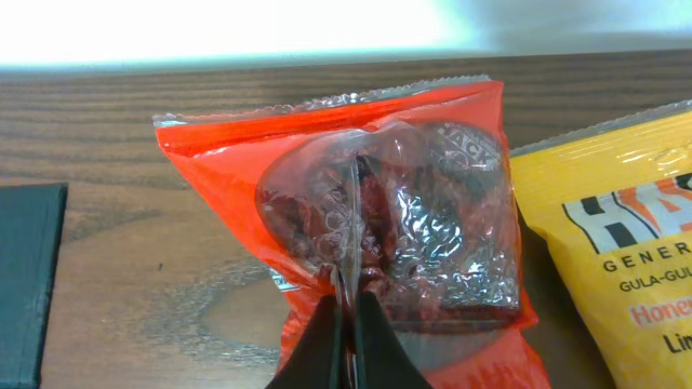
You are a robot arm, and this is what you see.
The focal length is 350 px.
Input: Which has more distance from the camera: the surface at [583, 235] or the surface at [110, 351]?
Output: the surface at [110, 351]
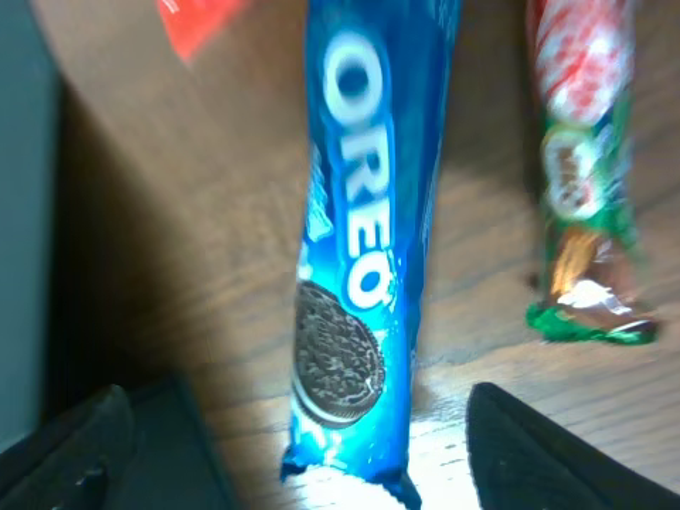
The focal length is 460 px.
Input: Which has more distance from the camera: the surface at [568, 390] or the surface at [564, 281]?
Output: the surface at [568, 390]
